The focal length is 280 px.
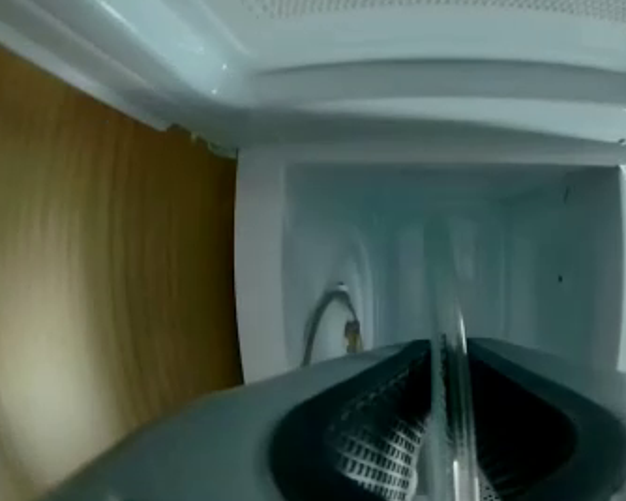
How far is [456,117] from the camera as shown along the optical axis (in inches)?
3.30

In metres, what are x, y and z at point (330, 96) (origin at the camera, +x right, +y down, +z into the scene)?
(0.003, -0.051, 0.088)

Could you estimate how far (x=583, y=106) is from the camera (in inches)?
2.18

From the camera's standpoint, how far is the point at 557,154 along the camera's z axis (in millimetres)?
89

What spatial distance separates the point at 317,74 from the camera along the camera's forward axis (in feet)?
0.278

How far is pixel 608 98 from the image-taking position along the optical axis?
0.164 feet

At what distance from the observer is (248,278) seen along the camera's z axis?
0.467ft

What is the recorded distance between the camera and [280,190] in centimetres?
13.3

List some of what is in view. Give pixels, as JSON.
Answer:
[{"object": "clear glass turntable plate", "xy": [452, 481]}]

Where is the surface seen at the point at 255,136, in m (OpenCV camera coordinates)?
(-0.027, -0.049, 0.124)

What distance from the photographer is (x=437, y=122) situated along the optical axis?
90mm
